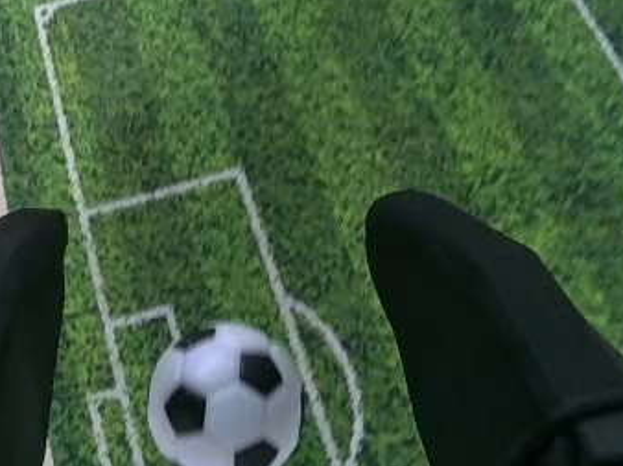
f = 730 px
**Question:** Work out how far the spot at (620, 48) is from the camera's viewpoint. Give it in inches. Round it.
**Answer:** About 6 in.

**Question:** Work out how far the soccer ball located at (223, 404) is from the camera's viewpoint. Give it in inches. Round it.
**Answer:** About 4 in.

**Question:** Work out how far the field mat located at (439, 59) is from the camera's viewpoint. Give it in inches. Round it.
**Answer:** About 6 in.

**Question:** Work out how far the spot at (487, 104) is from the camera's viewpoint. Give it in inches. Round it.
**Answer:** About 6 in.

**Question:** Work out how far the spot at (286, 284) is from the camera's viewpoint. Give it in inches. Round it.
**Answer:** About 5 in.

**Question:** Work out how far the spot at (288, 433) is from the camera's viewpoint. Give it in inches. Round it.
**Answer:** About 5 in.

